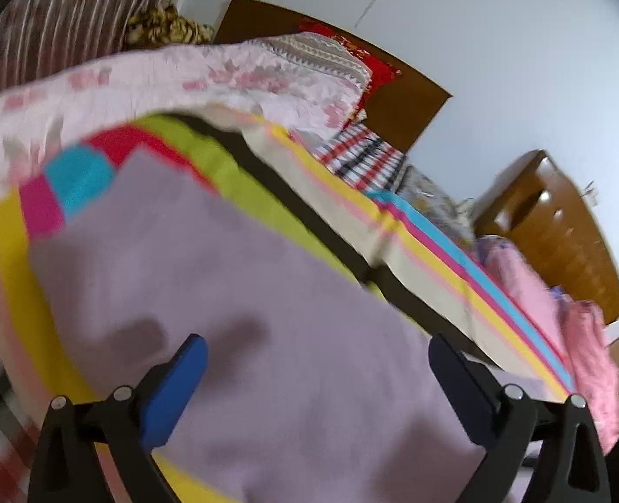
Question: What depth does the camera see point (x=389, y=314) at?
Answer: 8.7 inches

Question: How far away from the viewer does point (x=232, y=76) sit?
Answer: 35.0 inches

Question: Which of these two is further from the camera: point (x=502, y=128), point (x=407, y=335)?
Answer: point (x=502, y=128)

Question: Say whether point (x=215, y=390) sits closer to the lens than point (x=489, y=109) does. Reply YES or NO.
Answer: YES

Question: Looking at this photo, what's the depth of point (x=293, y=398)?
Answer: 5.7 inches

